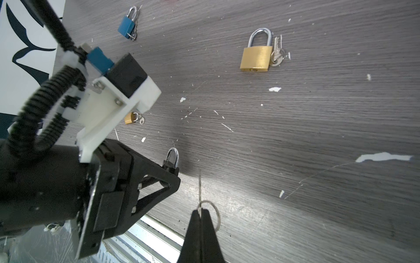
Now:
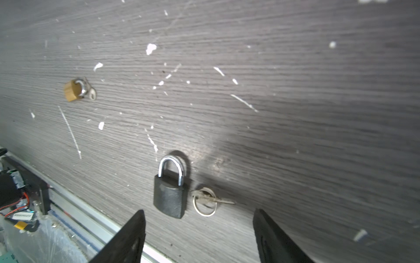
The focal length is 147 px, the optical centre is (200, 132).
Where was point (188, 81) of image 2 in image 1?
[200, 116]
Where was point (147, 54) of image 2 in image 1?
[180, 101]
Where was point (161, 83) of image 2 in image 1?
[186, 116]
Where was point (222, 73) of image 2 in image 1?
[217, 113]
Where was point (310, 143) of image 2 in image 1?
[256, 146]
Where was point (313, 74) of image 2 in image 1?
[255, 116]
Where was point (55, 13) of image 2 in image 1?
hidden
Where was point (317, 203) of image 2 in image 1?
[261, 178]
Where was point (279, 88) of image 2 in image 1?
[242, 121]
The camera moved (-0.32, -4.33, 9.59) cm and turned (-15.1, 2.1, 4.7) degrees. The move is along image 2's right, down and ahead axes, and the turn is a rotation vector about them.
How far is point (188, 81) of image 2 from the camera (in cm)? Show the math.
Same point in image 1: (200, 116)
Lens distortion: small
Corrected for the turn = (200, 116) rotated by (15.1, -2.1, -4.7) degrees = (191, 75)
Parallax in y = 75 − 81 = -6 px, too small to triangulate
Depth by eye ≈ 11.5 cm
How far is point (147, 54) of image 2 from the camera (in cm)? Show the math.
Same point in image 1: (180, 101)
Lens distortion: small, but non-square pixels can throw off triangulation
Depth by eye ≈ 12.7 cm
